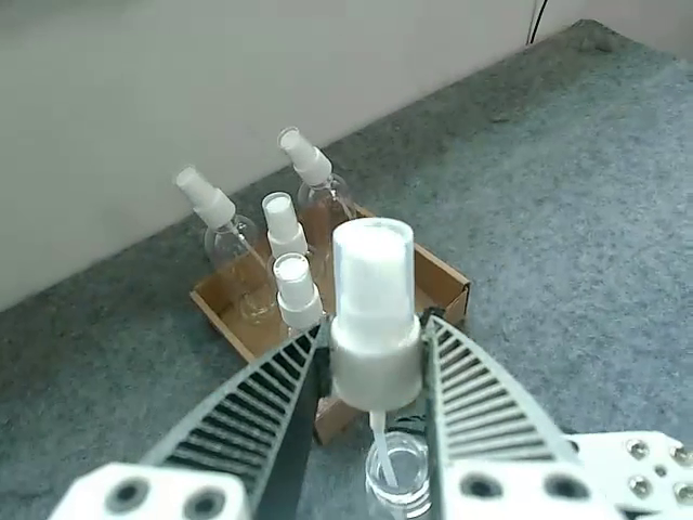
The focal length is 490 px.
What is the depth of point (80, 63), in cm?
37.9
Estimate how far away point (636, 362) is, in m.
0.342
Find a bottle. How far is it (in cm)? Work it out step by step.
Location: (232, 235)
Endpoints: (206, 252), (257, 229)
Apparent size = √((257 - 206)² + (252 - 229)²) = 56 px
True size ≈ 4.0 cm
Distance from the camera = focal length × true size / apparent size = 490 × 4.0 / 56 = 35.0 cm
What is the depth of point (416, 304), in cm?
39.4
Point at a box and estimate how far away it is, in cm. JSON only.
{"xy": [441, 286], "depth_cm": 37.8}
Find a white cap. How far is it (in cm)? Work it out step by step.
Location: (311, 165)
Endpoints: (282, 131), (324, 180)
Apparent size = √((324 - 282)² + (180 - 131)²) = 65 px
True size ≈ 4.5 cm
Distance from the camera = focal length × true size / apparent size = 490 × 4.5 / 65 = 33.9 cm
